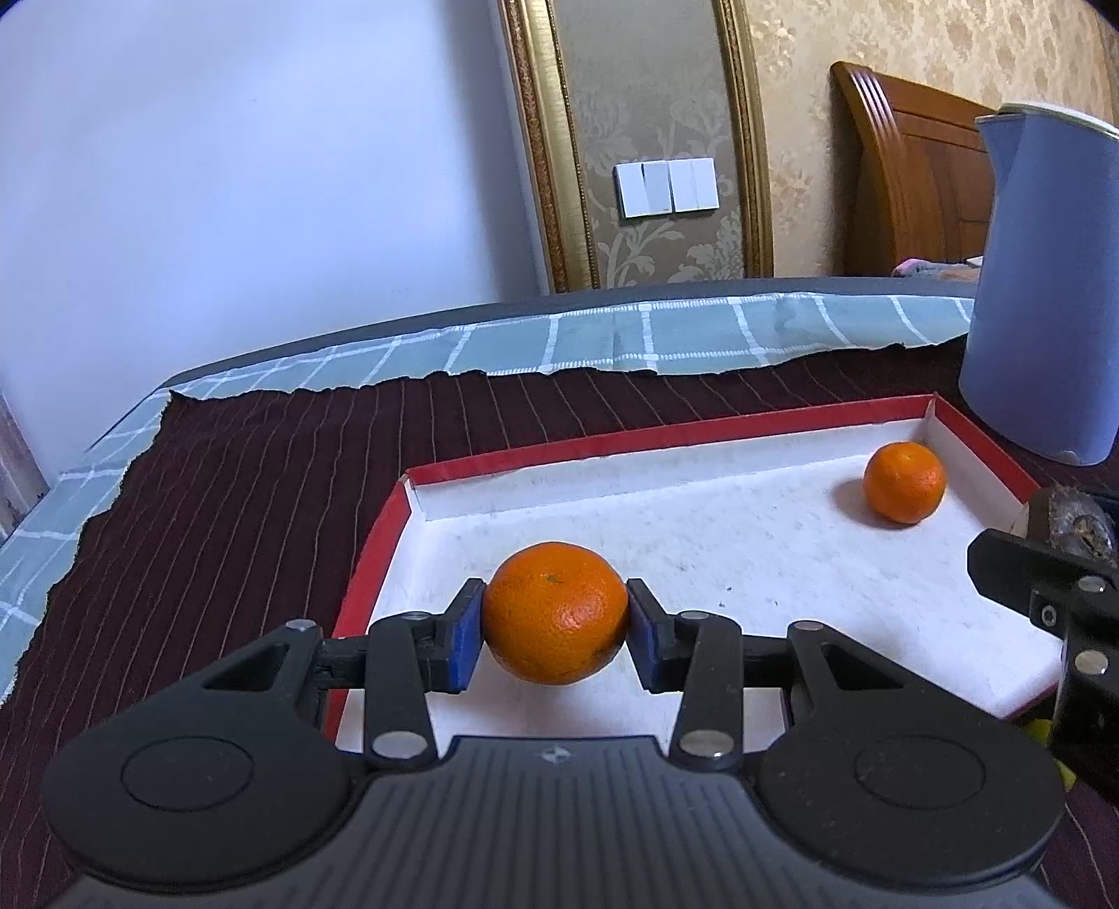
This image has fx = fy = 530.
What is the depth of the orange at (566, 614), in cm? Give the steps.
Real size ≈ 3.8 cm
Edges: (482, 606), (627, 620)
Size in pixels = sqrt((627 - 482)^2 + (620 - 606)^2) = 146 px
Depth = focal length * real size / size in pixels = 530 * 3.8 / 146 = 13.8 cm
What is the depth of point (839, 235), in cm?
89.4
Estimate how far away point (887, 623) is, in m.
0.178
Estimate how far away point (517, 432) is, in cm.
34.7
